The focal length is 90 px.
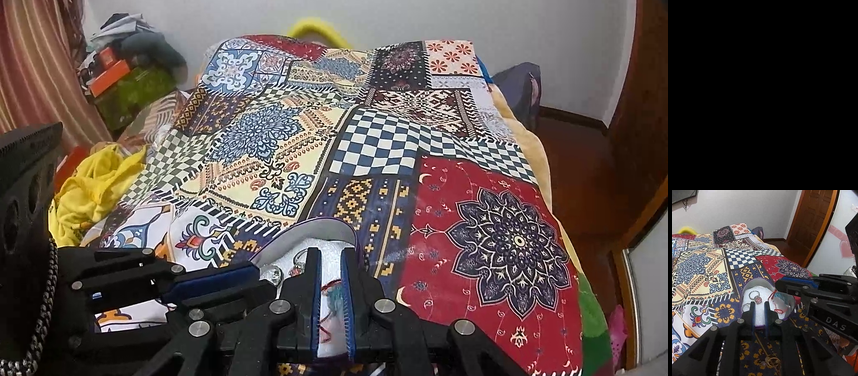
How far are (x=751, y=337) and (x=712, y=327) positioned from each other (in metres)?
0.04

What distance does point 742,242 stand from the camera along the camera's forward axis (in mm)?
490

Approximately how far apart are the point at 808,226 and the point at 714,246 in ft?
5.66

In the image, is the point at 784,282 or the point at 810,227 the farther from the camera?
the point at 810,227

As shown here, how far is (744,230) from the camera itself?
55.4 centimetres

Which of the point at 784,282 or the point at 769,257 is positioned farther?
the point at 769,257

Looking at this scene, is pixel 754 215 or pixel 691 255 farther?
pixel 754 215

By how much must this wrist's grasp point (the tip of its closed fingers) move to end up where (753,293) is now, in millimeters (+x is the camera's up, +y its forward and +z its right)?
(13, 36, -15)

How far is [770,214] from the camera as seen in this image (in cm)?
128.3

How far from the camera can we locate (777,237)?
73.41 inches

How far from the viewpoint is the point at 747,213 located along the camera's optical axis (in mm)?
1047

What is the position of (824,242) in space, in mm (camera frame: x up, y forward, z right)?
(498, 813, 741)

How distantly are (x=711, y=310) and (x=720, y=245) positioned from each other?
1.372 ft

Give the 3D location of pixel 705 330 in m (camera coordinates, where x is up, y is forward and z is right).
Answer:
(-0.087, 0.116, -0.108)

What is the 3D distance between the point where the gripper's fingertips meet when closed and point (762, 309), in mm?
17

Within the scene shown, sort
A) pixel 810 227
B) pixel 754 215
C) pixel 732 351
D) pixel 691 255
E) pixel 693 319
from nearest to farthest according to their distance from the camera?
1. pixel 732 351
2. pixel 693 319
3. pixel 691 255
4. pixel 754 215
5. pixel 810 227

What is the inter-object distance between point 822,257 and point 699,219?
1681 millimetres

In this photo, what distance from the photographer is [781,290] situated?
12.6cm

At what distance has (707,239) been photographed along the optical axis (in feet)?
1.49

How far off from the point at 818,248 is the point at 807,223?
845 millimetres

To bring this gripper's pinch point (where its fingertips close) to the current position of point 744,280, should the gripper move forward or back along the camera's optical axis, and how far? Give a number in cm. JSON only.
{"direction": "forward", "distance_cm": 7.7}

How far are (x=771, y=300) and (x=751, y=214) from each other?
1496mm

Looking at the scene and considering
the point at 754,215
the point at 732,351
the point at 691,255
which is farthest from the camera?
the point at 754,215

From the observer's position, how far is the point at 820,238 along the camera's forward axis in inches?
31.61

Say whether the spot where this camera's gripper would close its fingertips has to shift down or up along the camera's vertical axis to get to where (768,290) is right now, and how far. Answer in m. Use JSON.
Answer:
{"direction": "up", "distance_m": 0.019}

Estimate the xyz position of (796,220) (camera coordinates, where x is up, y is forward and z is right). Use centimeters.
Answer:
(135.6, 148.0, 70.2)

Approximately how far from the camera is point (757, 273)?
0.744 feet
